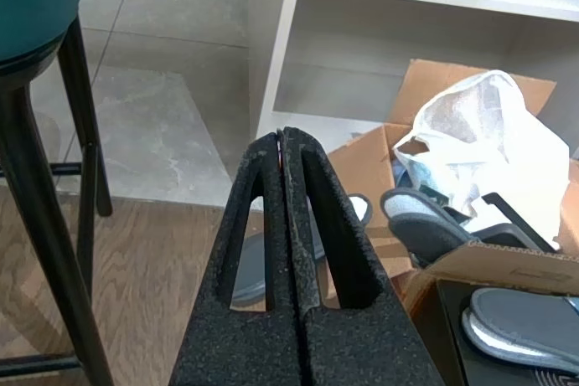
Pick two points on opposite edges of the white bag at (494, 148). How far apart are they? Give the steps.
Actual span ≈ 23.6 cm
Edges: (420, 109), (566, 187)
Span in pixels = √((566 - 420)² + (187 - 109)²) = 166 px
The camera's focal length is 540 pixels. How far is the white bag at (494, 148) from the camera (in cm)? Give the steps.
Distance from the camera = focal length × actual span / span in pixels = 540 × 23.6 / 166 = 76.8 cm
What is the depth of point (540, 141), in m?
0.76
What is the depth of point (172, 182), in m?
1.07
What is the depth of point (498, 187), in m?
0.78
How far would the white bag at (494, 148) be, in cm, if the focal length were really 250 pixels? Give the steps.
Distance from the camera = focal length × actual span / span in pixels = 250 × 23.6 / 166 = 35.5 cm
